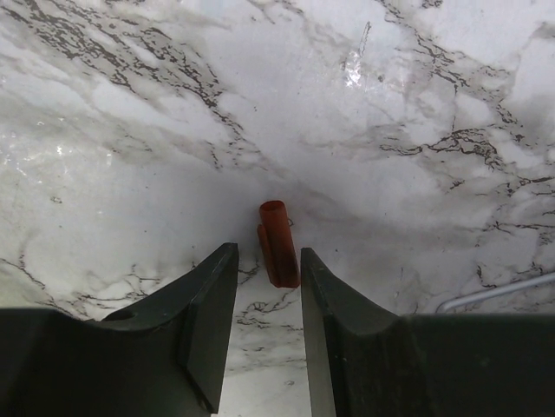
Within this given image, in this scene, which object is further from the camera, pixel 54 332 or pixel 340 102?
pixel 340 102

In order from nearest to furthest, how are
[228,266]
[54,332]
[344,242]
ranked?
[54,332]
[228,266]
[344,242]

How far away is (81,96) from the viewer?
0.373ft

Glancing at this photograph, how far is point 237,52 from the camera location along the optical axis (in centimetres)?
11.9

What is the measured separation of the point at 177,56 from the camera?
115 mm

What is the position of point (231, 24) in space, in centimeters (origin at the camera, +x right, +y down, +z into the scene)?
(-1.7, -6.4, 11.5)

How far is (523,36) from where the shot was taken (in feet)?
0.461

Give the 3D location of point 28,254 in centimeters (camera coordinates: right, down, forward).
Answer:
(-9.9, 1.7, 13.2)

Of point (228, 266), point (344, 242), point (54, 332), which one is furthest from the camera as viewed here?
point (344, 242)

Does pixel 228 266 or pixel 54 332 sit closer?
pixel 54 332

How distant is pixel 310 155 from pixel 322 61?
36mm

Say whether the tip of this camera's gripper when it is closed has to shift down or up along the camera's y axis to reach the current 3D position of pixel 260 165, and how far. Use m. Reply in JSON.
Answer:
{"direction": "up", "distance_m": 0.038}

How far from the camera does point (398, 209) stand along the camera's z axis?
163mm

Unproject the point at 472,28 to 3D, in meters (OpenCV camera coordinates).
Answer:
(0.077, -0.073, 0.134)

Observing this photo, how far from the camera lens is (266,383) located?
0.637 feet

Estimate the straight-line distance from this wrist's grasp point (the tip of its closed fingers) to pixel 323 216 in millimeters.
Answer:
32

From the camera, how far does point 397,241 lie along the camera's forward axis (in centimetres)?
17.2

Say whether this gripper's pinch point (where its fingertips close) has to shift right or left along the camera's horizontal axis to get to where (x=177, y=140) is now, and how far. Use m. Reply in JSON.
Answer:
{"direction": "left", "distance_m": 0.032}

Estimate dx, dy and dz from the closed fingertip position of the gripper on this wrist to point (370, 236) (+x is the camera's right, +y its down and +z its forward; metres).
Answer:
(0.051, -0.007, 0.017)

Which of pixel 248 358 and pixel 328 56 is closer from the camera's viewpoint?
pixel 328 56

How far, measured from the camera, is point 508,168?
0.168 metres

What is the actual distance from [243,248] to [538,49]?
0.154 m

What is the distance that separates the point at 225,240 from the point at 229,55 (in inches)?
2.91

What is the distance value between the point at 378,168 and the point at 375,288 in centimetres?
6.8

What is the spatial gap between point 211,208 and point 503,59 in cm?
13.9

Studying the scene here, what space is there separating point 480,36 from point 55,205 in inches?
7.09

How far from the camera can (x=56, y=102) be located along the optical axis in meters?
0.113
